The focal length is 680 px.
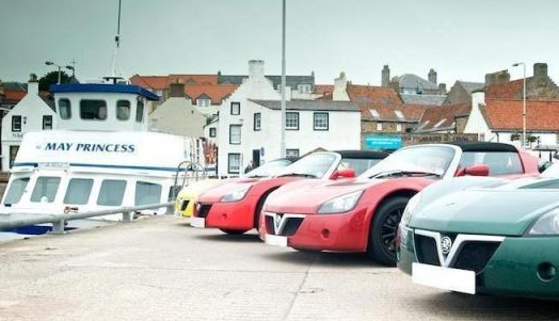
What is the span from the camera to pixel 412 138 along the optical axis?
5596 cm

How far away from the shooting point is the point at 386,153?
1062 centimetres

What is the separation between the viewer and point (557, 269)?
13.3 ft

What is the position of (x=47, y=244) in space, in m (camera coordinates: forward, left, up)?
(10.11, 3.41, -1.24)

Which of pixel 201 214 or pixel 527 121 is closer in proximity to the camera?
pixel 201 214

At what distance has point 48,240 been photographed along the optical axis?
1084cm

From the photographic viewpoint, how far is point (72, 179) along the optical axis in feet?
61.6

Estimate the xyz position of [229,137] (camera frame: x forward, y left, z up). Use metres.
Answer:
(56.66, 4.11, 1.94)

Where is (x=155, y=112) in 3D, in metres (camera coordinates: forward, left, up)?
(77.82, 14.10, 5.45)

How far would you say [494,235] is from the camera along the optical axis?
4.33 metres

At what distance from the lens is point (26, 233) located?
704 inches

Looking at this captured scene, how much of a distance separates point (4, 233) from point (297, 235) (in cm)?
1366

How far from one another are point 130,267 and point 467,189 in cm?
388

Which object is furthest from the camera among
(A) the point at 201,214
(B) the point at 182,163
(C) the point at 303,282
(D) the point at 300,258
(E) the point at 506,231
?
(B) the point at 182,163

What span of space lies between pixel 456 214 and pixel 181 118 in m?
72.9

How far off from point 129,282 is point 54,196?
13034 millimetres

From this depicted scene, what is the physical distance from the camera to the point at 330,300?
547cm

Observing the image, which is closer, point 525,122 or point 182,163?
point 182,163

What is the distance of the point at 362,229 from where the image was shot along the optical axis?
7.15 meters

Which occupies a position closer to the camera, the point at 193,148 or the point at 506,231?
the point at 506,231

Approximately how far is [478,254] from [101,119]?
59.7ft

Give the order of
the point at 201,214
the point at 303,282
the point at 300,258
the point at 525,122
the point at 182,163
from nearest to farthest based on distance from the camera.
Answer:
the point at 303,282 → the point at 300,258 → the point at 201,214 → the point at 182,163 → the point at 525,122

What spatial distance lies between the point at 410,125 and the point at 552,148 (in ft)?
101
